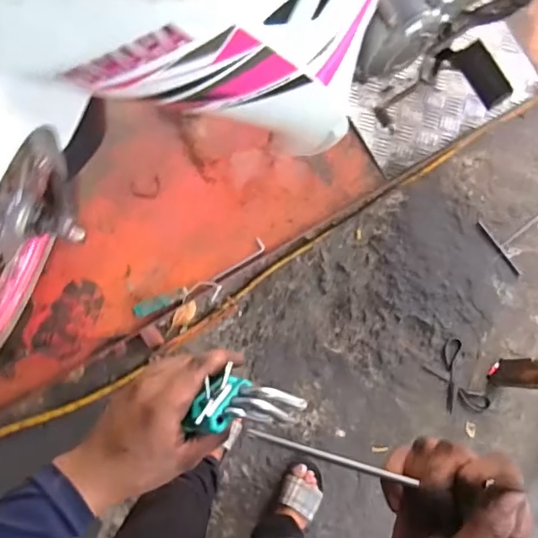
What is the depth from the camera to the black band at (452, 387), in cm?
138.1
